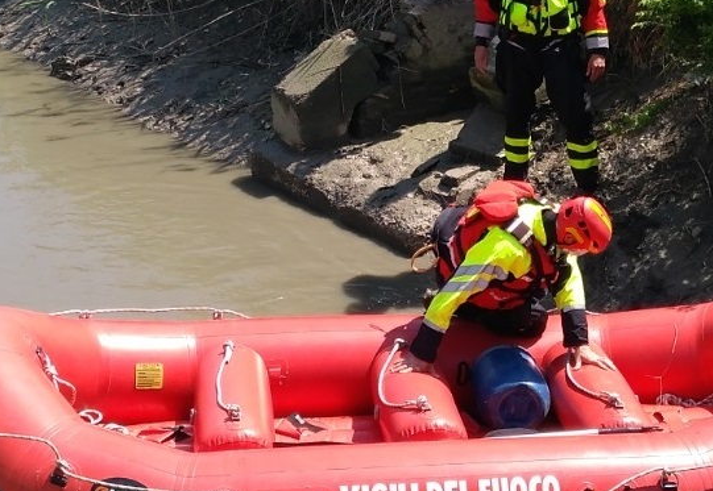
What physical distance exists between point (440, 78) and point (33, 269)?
2.72m

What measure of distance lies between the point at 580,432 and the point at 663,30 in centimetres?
294

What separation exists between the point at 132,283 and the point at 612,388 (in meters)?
2.93

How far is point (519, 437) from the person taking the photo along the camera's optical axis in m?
5.50

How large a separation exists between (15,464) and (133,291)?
96.1 inches

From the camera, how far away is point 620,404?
5.75 metres

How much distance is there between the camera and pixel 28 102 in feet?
34.6

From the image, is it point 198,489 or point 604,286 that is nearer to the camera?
point 198,489

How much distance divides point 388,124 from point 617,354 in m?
3.13

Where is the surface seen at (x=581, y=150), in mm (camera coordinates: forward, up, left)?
(7489, 474, -1125)

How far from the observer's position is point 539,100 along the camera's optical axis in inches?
339

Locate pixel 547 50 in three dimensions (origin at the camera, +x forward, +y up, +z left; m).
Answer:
(7.39, 0.96, -0.94)

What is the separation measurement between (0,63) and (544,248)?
21.8 ft

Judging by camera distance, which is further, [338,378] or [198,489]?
[338,378]

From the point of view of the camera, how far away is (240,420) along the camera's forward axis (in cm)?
572

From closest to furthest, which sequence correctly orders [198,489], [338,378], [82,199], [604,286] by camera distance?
[198,489] < [338,378] < [604,286] < [82,199]

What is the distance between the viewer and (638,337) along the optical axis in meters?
6.33

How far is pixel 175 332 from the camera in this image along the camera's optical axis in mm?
6335

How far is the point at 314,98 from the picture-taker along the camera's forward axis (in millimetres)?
8860

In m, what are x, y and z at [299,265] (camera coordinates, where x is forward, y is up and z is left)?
(8.05, -0.10, 0.30)

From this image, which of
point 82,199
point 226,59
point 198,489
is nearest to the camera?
point 198,489

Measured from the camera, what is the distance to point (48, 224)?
8468 mm
